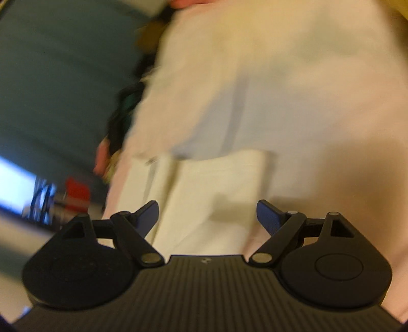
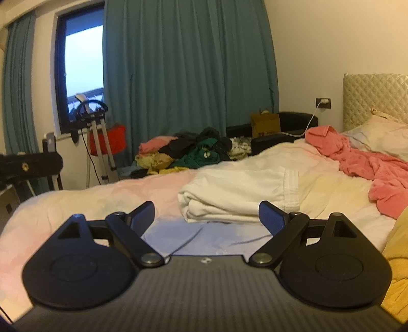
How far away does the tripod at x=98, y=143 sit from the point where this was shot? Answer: 1146 mm
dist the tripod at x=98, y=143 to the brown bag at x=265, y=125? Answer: 1397 mm
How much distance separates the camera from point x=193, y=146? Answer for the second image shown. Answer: 1522 mm
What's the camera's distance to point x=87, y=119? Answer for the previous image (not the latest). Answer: 1387 mm
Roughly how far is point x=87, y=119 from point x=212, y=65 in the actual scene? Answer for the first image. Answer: 1483 mm
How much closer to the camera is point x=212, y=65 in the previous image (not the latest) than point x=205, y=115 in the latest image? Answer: 1494 mm
